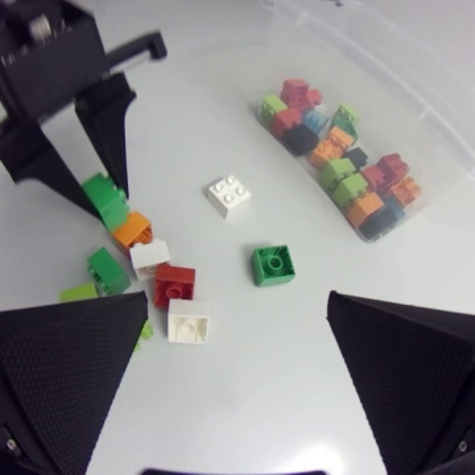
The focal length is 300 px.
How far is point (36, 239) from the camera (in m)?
0.25
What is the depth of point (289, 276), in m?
0.26
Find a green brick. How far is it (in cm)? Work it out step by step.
Pixel: (272, 265)
Edges: (252, 268), (291, 262)
Apparent size = √((291 − 252)² + (268 − 262)²) = 39 px
Physical size ≈ 3.8 cm
Distance from the camera = focal length × physical size / apparent size = 300 × 3.8 / 39 = 29.2 cm
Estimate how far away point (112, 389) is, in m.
0.07
